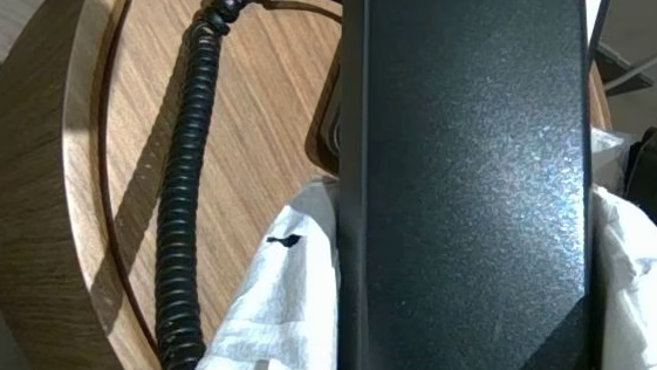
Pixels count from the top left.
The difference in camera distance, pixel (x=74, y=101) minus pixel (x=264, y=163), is -2.4in.
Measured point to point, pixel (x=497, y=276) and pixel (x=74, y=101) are 10.8in apart.
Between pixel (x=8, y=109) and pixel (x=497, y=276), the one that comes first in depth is pixel (x=497, y=276).
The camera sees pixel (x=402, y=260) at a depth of 3.8in.
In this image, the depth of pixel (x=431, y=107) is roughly 4.1in.
